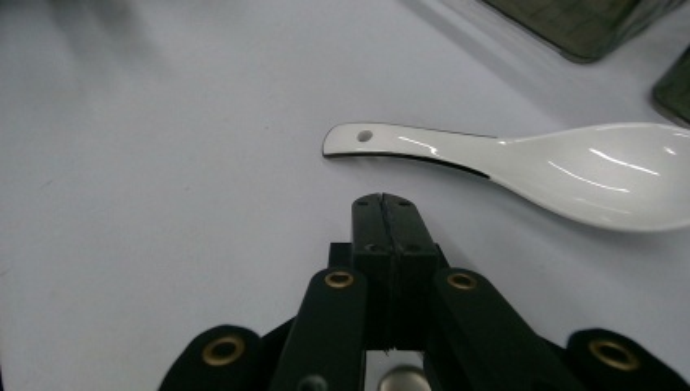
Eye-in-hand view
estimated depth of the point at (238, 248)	139 mm.
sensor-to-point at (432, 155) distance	131 mm.
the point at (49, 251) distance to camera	150 mm.
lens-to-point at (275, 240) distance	138 mm.
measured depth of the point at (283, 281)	130 mm.
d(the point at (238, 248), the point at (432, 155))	83 mm.
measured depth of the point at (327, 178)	148 mm.
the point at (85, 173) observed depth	167 mm.
